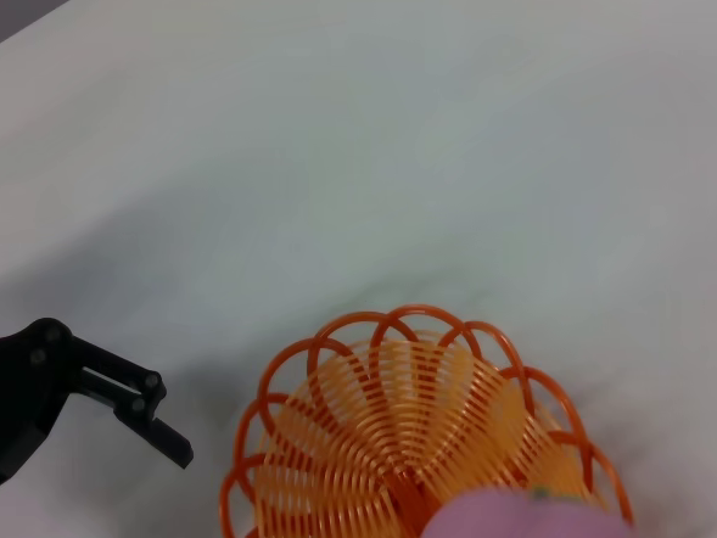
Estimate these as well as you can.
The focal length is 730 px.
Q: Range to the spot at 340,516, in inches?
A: 10.7
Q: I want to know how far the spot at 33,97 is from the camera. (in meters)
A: 0.527
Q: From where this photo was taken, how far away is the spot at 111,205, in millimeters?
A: 434
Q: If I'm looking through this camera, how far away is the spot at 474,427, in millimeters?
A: 270
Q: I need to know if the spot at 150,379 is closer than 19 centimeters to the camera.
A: No.
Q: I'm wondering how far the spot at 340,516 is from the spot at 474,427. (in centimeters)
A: 5.9
